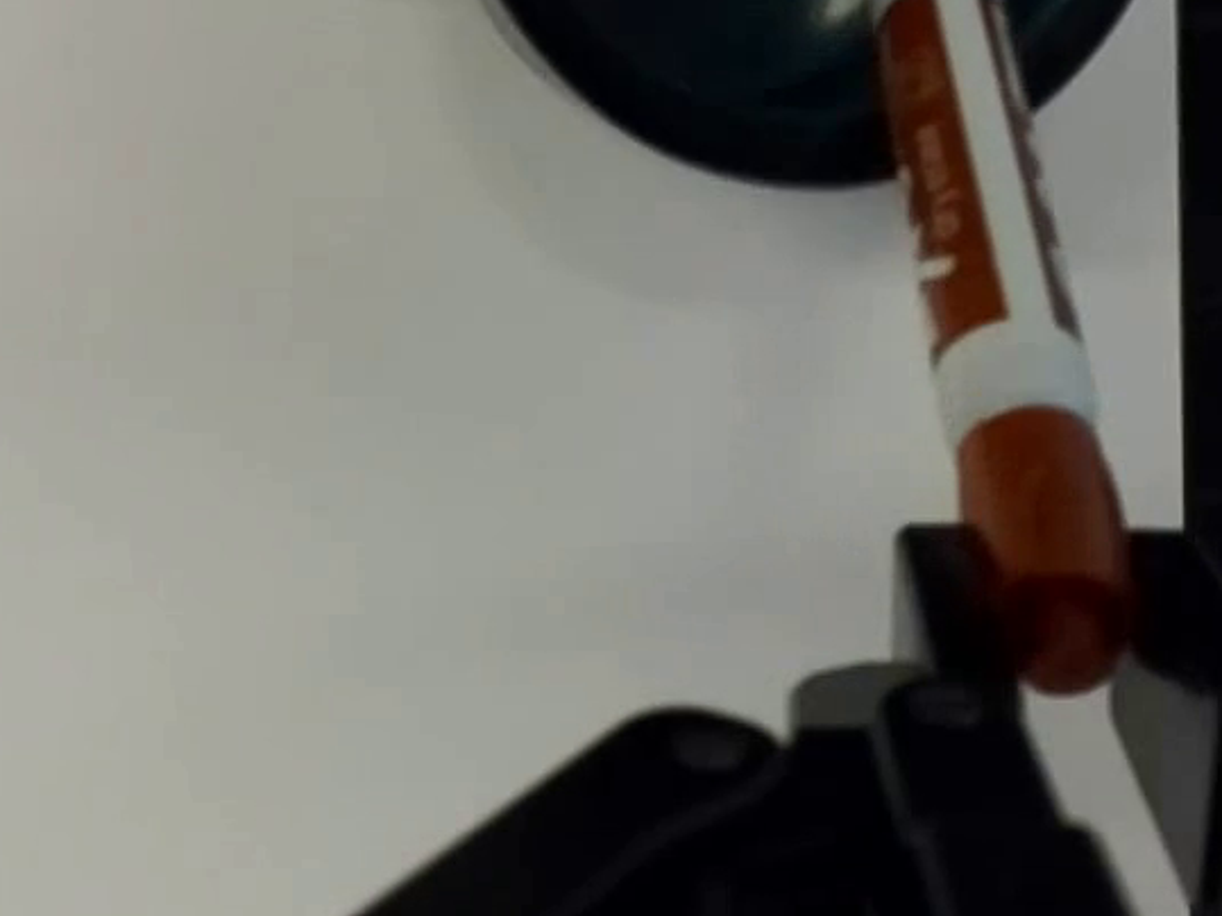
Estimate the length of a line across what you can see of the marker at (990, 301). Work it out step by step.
True size ≈ 1.6 cm
Edges: (927, 315), (1065, 285)
Size in pixels = √((1065 − 927)² + (315 − 285)²) = 141 px
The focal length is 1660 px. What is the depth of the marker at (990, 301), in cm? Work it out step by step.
Depth = focal length × true size / size in pixels = 1660 × 1.6 / 141 = 18.8 cm
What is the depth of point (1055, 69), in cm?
25.2
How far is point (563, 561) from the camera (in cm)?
32.4
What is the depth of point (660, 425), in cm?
32.3
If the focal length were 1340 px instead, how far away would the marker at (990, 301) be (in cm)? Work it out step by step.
Depth = focal length × true size / size in pixels = 1340 × 1.6 / 141 = 15.2 cm
